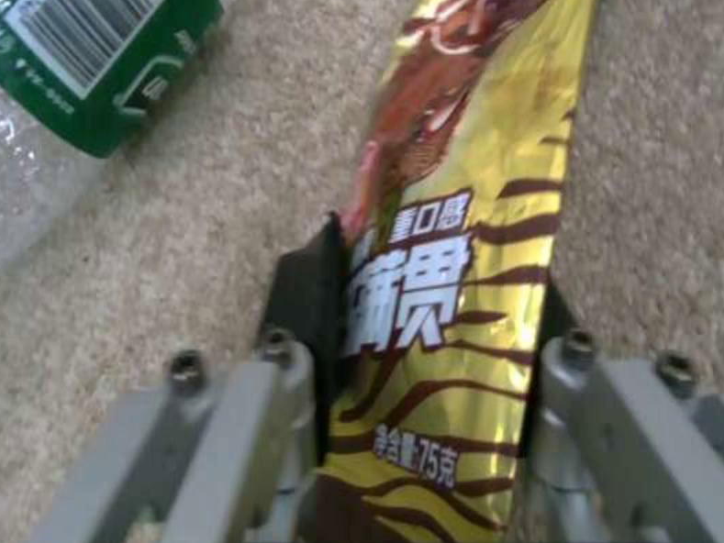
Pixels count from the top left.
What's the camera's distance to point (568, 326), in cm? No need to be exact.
It's 9 centimetres away.
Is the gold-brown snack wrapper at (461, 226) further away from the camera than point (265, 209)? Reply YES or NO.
NO.
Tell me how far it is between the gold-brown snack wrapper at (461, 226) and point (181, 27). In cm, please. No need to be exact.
I get 9 centimetres.
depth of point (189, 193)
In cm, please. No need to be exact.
14 centimetres, roughly.
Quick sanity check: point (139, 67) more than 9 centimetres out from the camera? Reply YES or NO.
YES.
